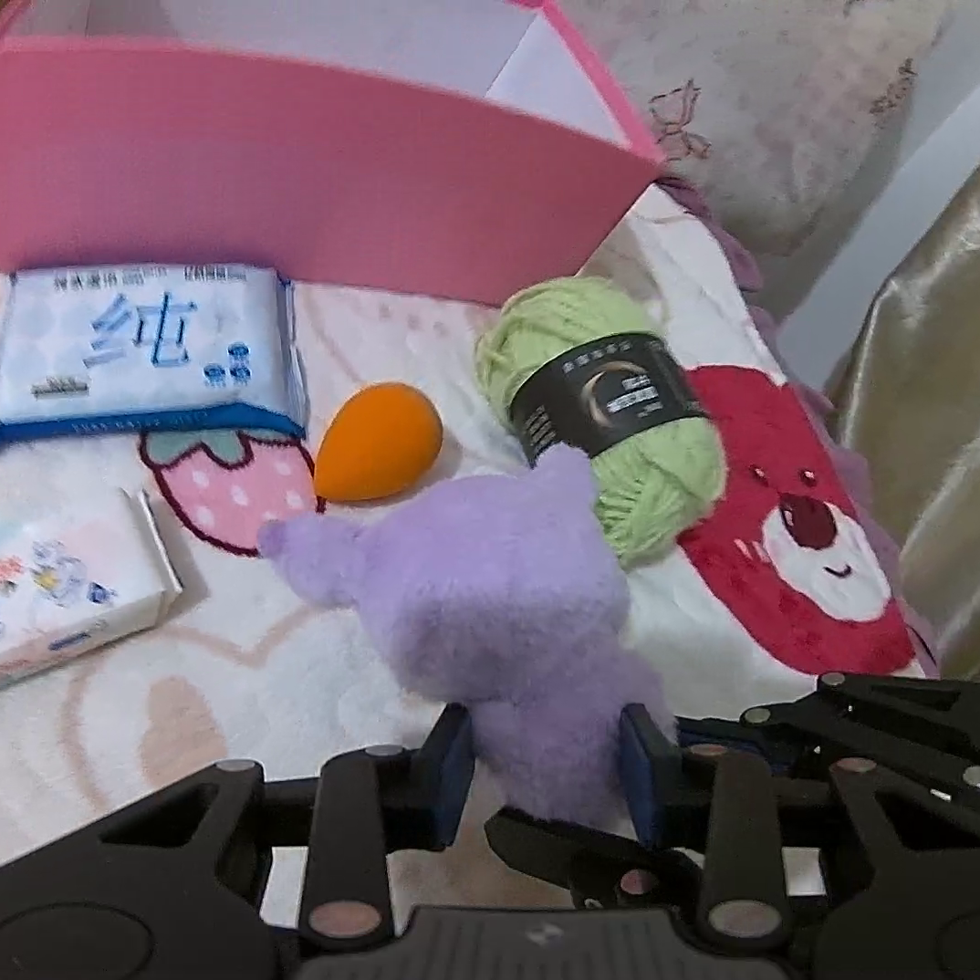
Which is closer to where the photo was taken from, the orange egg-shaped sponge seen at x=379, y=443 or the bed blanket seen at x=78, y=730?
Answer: The bed blanket.
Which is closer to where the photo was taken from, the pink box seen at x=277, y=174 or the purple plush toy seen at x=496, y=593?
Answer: The purple plush toy.
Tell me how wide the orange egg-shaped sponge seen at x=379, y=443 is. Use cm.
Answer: 4cm.
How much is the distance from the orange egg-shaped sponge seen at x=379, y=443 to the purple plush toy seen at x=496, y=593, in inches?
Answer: 4in.
